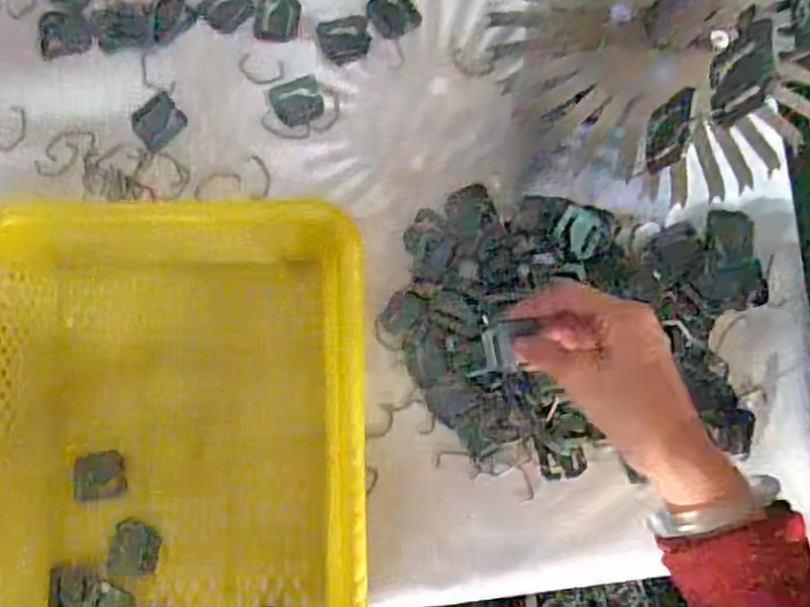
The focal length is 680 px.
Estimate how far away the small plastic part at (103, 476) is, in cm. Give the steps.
Endpoints: (72, 476), (126, 476)
Real size ≈ 4.0 cm
Size in the image = 126 - 72 = 54 px
Distance = focal length × real size / size in the image = 680 × 4.0 / 54 = 50.4 cm
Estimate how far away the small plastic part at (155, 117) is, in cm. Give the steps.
Endpoints: (135, 134), (175, 102)
Real size ≈ 4.0 cm
Size in the image = √((175 - 135)² + (134 - 102)²) = 51 px
Distance = focal length × real size / size in the image = 680 × 4.0 / 51 = 53.3 cm
